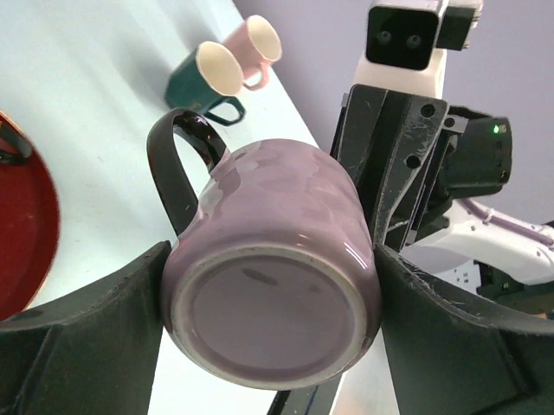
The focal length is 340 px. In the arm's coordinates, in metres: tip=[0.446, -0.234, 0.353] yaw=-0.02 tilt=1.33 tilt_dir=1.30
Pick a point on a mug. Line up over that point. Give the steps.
Mug: pixel (277, 200)
Spot straight below the gripper: (273, 247)
Error right in the picture: about -0.028 m
Error up in the picture: about 0.006 m
Picture right, in the arm's axes = (cos(yaw), sin(yaw)) = (cos(-0.02), sin(-0.02)) = (1.000, -0.020)
Picture up, in the arm's axes = (-sin(yaw), cos(yaw)) = (0.020, 1.000)
Move = error right * picture right + error up * picture up = -0.028 * (1.000, -0.020) + 0.006 * (0.020, 1.000) = (-0.028, 0.007) m
Target = tip + move = (0.446, -0.234) + (-0.028, 0.007) = (0.418, -0.227) m
Distance to move = sqrt((-0.028)^2 + 0.007^2) = 0.029 m
Lined up already (within 0.02 m)? 0.029 >= 0.02, so no
